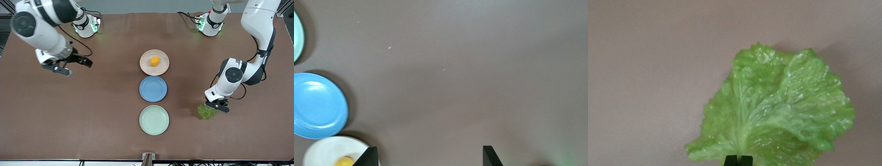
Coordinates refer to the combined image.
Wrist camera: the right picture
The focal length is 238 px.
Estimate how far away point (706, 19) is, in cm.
25.8
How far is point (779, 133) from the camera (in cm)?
17.3
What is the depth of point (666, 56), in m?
0.267
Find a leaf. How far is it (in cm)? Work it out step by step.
Location: (778, 114)
Edge pixels: (721, 85), (825, 151)
Span in pixels = sqrt((825 - 721)**2 + (151 - 85)**2) = 123 px
Actual span ~ 9.5 cm
Depth = focal length * actual span / span in pixels = 238 * 9.5 / 123 = 18.4 cm
